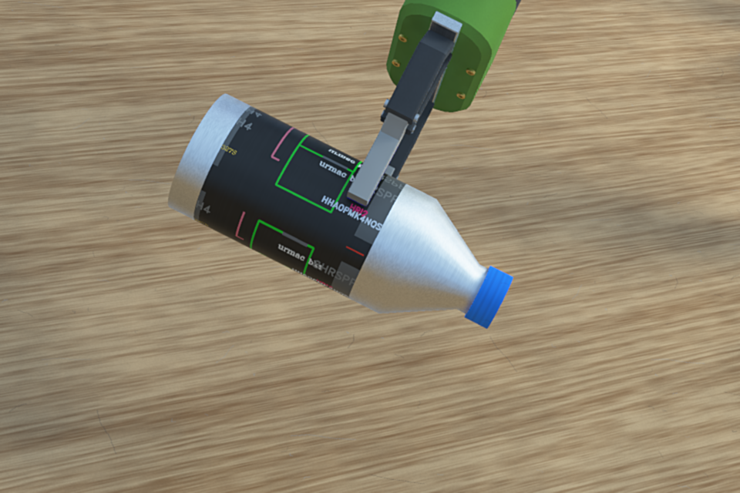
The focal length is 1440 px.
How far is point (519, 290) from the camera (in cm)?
96.2
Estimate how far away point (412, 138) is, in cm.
79.9
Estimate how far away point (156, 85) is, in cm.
108.9
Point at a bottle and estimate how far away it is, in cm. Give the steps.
Location: (324, 228)
Edge pixels: (188, 145), (500, 303)
Apparent size = sqrt((500 - 188)**2 + (303 - 145)**2) = 350 px
Real size ~ 17.6 cm
Distance from the camera = focal length * real size / apparent size = 1440 * 17.6 / 350 = 72.4 cm
